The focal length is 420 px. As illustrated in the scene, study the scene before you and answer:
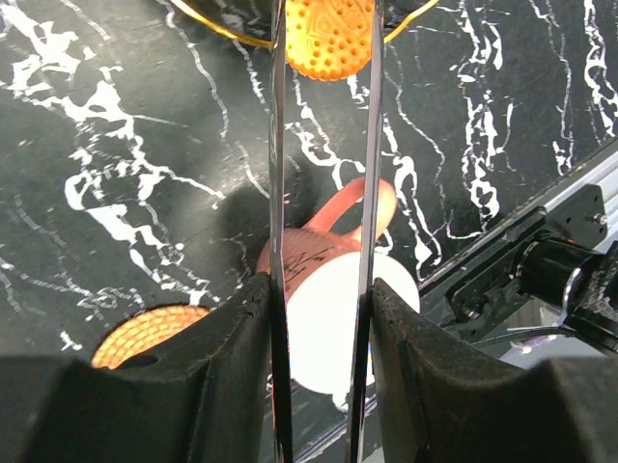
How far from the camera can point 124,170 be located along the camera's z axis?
25.4cm

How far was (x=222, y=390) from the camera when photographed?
73mm

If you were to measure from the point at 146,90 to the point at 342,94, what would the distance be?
12.6cm

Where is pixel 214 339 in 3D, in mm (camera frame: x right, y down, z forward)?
(-20, 23, 89)

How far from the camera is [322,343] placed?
215 millimetres

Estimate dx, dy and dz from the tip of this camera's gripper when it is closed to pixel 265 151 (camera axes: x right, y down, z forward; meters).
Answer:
(-0.033, -0.072, 0.132)

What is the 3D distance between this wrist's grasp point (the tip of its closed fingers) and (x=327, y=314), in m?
0.07

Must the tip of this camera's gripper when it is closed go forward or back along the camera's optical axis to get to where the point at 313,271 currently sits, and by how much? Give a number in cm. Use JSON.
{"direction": "forward", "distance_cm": 5.4}

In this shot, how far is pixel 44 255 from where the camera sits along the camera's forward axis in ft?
0.82

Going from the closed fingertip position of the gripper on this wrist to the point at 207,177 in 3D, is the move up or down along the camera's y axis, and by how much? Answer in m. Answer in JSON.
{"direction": "up", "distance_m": 0.054}

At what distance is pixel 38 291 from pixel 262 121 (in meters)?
0.17

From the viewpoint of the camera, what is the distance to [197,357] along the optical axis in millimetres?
78

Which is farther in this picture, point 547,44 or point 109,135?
point 547,44

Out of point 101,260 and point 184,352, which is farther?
point 101,260

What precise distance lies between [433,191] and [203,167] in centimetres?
18.4

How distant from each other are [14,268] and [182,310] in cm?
9.9

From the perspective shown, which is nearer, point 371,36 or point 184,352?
point 184,352

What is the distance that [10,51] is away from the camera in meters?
0.22

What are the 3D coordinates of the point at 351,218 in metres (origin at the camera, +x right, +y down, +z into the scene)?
(0.032, -0.010, 0.316)

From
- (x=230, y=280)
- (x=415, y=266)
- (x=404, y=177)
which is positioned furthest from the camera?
(x=415, y=266)

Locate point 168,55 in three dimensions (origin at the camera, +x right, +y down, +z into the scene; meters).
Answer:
(-0.081, -0.102, 0.246)

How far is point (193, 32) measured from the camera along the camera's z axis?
247mm

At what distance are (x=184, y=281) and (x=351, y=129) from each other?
15.7 cm

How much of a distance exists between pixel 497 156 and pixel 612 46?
0.16m

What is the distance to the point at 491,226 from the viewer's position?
1.230ft

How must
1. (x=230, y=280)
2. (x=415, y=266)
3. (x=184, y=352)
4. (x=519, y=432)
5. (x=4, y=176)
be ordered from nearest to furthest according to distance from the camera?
(x=519, y=432), (x=184, y=352), (x=4, y=176), (x=230, y=280), (x=415, y=266)

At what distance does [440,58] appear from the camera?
310 millimetres
